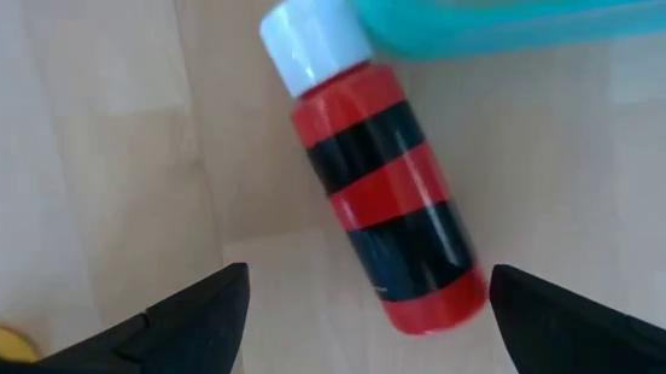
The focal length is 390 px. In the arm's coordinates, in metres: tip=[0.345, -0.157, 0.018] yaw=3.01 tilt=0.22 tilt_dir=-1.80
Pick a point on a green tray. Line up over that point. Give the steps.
Green tray: at (532, 25)
Where the gripper would land: (374, 281)
Error right in the image ≈ 0.054 m
Error up in the image ≈ 0.078 m
Image right, in the arm's axes = (cos(yaw), sin(yaw)) = (cos(3.01), sin(3.01)) = (-0.991, 0.131)
Image up, in the arm's axes = (-sin(yaw), cos(yaw)) = (-0.131, -0.991)
Move = error right × image right + error up × image up = 0.054 × (-0.991, 0.131) + 0.078 × (-0.131, -0.991) = (-0.064, -0.070) m
Goal = tip + move = (0.345, -0.157) + (-0.064, -0.070) = (0.281, -0.227) m
Distance to move = √((-0.064)² + (-0.070)²) = 0.095 m
Lined up to begin with (within 0.02 m)? 0.095 ≥ 0.02, so no
